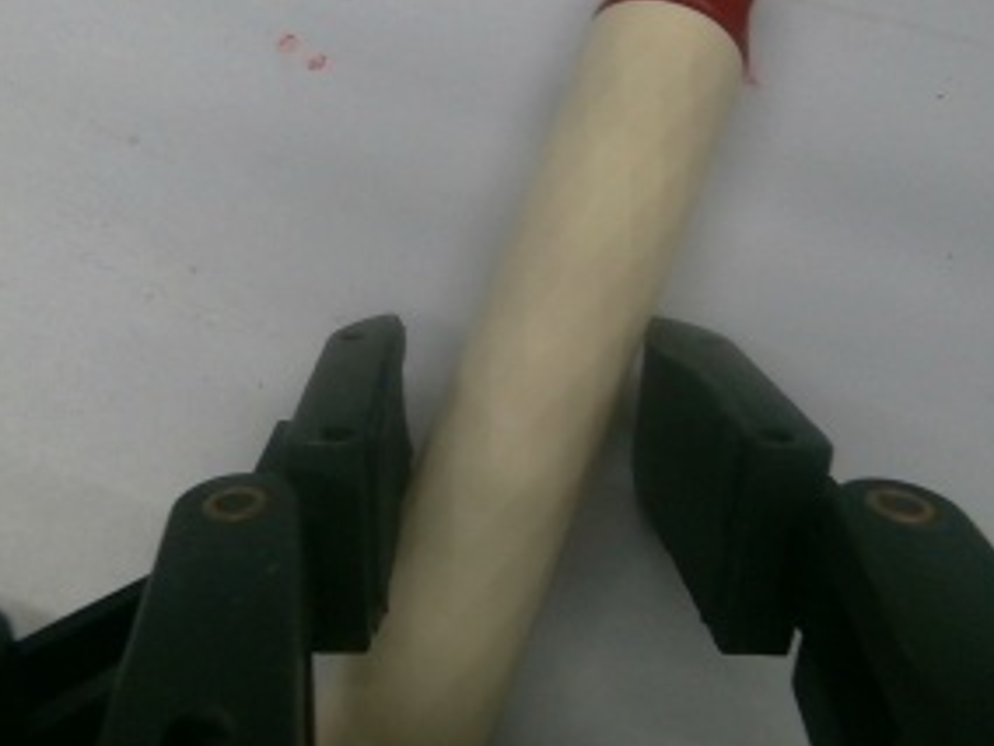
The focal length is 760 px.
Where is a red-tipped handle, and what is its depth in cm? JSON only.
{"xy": [596, 204], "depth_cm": 9.6}
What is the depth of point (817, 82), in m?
0.122
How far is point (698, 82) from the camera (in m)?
0.103
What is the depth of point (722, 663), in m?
0.102
